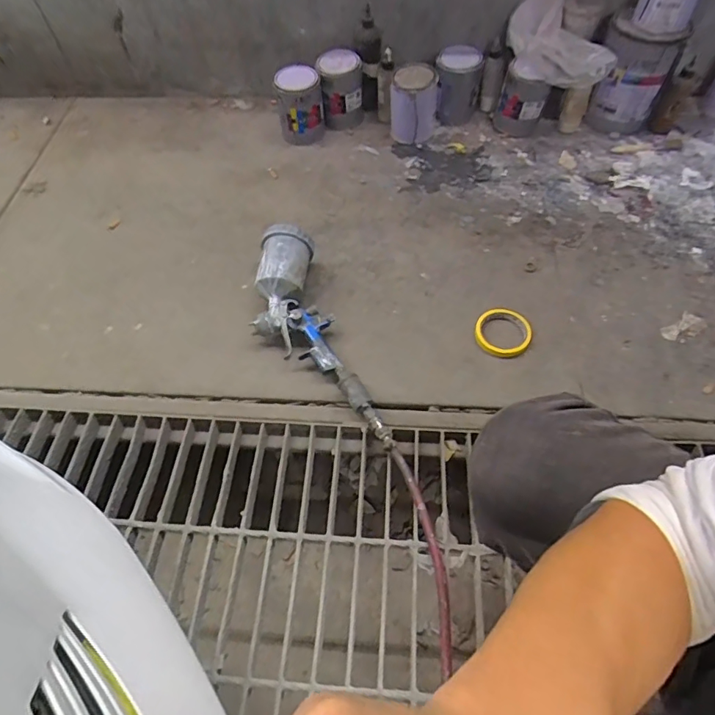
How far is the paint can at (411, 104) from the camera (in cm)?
115.2
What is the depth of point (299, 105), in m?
1.081
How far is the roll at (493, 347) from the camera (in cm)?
85.0
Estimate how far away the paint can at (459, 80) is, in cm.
117.5
